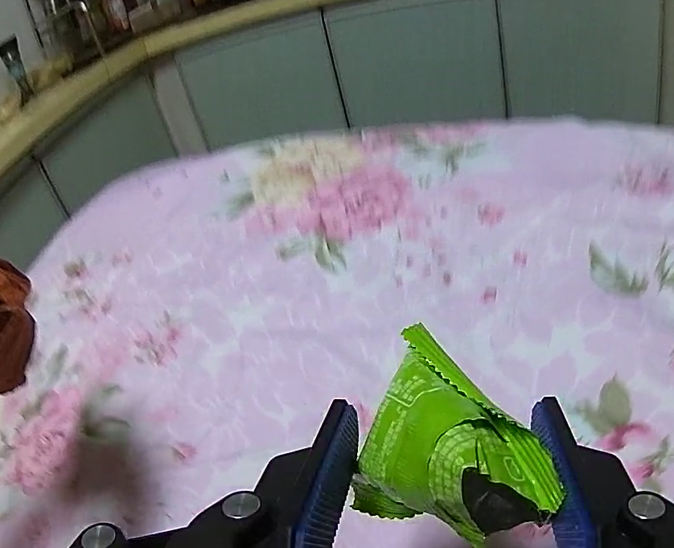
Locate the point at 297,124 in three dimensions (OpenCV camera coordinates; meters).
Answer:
(-0.102, -0.347, 1.126)

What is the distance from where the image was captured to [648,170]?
0.30 m

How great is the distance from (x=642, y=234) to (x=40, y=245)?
0.84 m

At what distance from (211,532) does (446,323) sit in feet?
0.65

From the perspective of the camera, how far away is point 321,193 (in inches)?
14.64

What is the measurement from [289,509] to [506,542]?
12.1 centimetres

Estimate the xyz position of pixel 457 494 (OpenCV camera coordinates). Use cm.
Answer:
(2.2, 4.3, 8.7)

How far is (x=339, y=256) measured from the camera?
31.8 cm

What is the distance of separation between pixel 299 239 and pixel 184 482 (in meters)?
0.18

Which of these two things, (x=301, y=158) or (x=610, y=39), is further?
(x=610, y=39)

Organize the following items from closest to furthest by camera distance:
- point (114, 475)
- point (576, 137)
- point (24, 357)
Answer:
point (24, 357) < point (114, 475) < point (576, 137)

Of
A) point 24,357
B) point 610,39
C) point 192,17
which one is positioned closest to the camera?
point 24,357

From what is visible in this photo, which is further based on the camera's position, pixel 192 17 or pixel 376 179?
pixel 192 17

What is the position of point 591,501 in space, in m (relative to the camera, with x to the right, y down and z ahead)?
(0.042, 0.039, 0.069)

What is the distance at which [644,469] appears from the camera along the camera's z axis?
0.512 ft

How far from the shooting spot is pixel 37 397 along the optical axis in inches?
11.88

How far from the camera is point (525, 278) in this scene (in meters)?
0.26

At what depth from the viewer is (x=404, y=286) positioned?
281mm

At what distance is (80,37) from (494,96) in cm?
110.1

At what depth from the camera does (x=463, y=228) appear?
11.92 inches

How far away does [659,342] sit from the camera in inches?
7.76

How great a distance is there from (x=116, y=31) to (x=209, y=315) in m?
1.27
